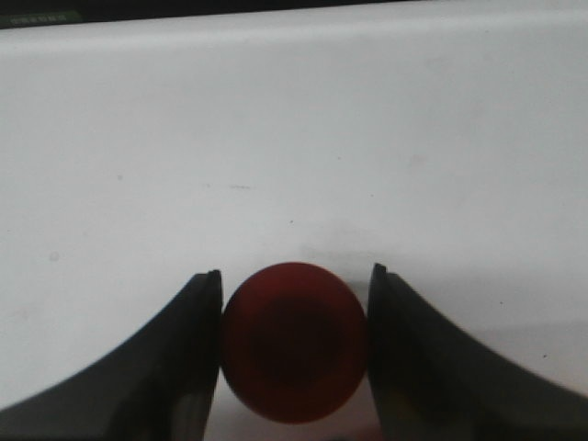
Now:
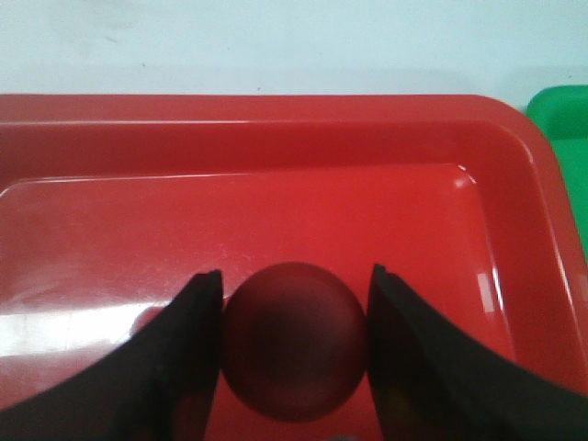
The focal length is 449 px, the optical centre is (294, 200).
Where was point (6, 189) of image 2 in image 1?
out of view
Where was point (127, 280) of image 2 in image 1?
out of view
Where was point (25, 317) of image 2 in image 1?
out of view
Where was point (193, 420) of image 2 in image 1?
on the gripper
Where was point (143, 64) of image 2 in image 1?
hidden
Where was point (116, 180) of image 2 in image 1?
out of view
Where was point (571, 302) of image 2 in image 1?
out of view
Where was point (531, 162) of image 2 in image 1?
out of view
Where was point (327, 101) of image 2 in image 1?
out of view
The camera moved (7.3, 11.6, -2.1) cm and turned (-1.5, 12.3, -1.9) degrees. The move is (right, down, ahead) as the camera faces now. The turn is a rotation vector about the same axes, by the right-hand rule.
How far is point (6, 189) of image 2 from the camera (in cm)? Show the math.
Match in image 1: out of view, so can't triangulate
Depth by eye ≈ 18.4 cm
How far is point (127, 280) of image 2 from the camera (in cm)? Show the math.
Match in image 1: out of view, so can't triangulate
Depth by eye ≈ 18.5 cm
